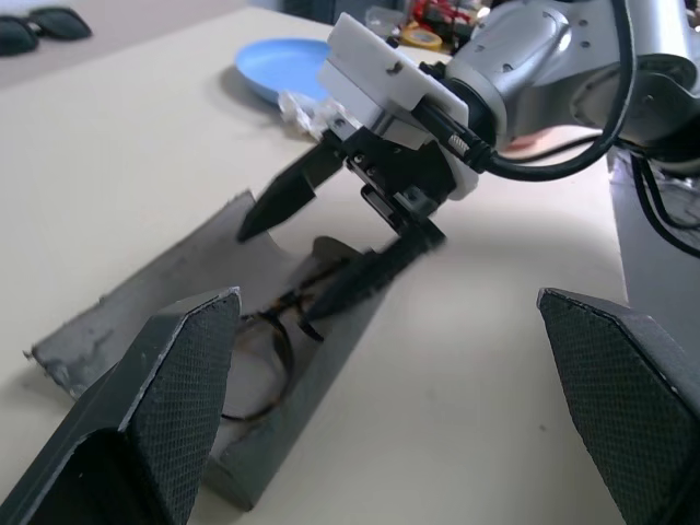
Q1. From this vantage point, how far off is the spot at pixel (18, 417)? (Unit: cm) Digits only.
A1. 18.9

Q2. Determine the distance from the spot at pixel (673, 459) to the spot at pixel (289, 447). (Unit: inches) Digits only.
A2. 6.6

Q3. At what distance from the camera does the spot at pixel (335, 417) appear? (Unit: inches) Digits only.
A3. 8.5

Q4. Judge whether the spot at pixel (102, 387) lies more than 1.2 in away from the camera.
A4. yes

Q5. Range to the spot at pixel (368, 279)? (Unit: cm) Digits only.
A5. 21.1

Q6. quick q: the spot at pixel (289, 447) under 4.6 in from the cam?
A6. no

